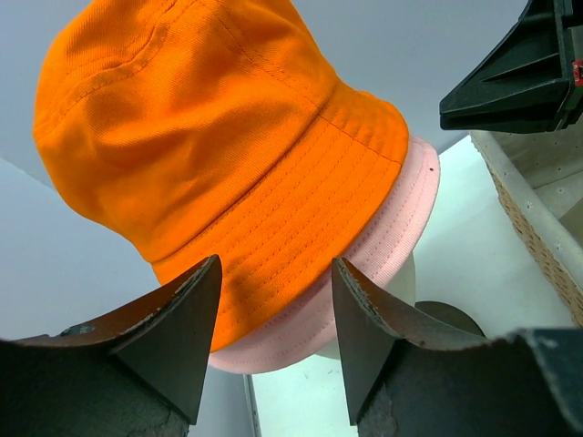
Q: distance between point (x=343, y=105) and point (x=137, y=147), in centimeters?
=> around 10.0 centimeters
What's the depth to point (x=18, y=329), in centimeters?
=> around 37.8 centimeters
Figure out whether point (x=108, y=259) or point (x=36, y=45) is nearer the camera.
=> point (x=36, y=45)
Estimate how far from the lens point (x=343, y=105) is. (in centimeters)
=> around 18.1 centimeters
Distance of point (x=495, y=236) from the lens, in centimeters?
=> around 50.5 centimeters
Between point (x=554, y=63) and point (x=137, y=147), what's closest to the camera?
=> point (x=137, y=147)
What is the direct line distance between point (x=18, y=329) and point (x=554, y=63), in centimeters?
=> around 53.9 centimeters
